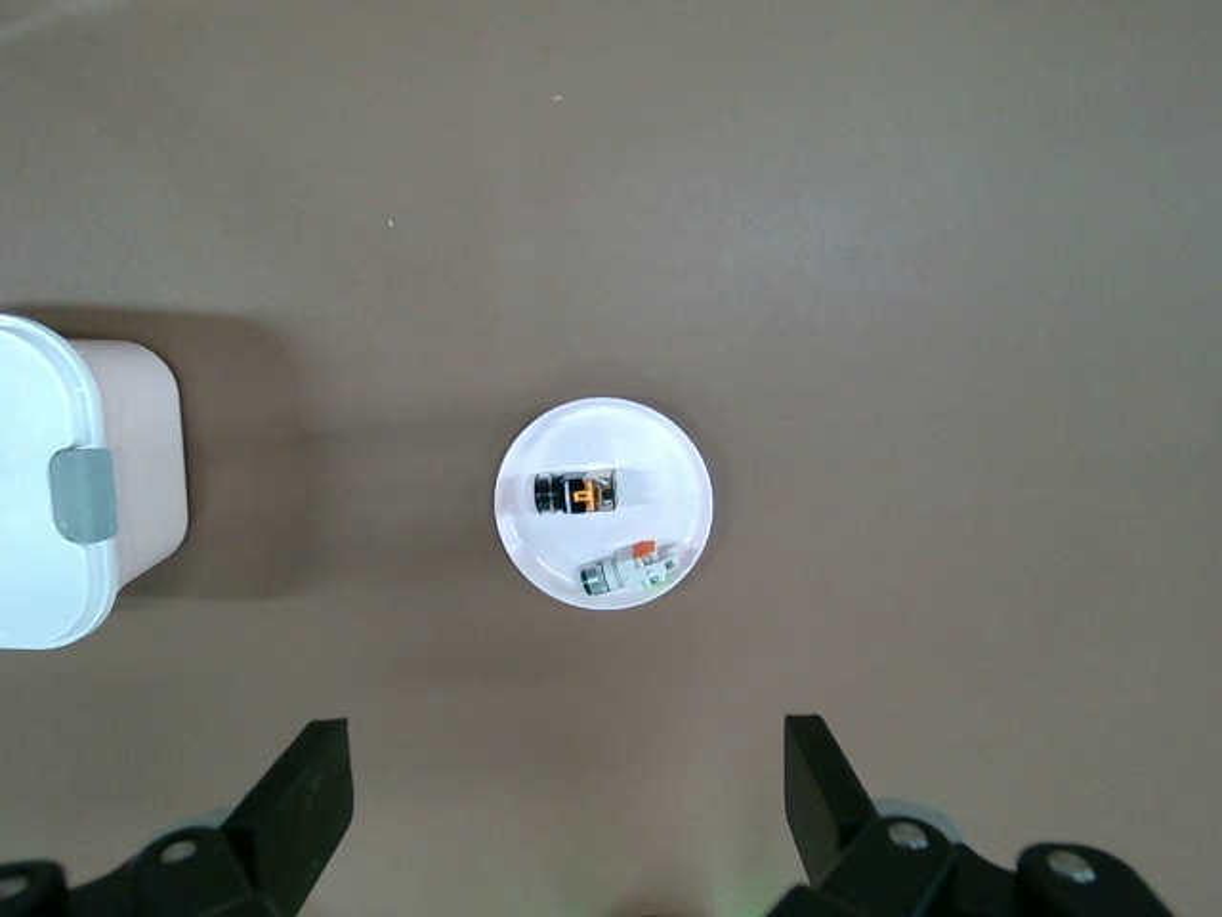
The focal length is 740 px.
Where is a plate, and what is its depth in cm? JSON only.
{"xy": [663, 488], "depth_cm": 63.3}
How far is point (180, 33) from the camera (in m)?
0.59
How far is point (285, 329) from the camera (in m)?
0.63
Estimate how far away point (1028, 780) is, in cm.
67.9
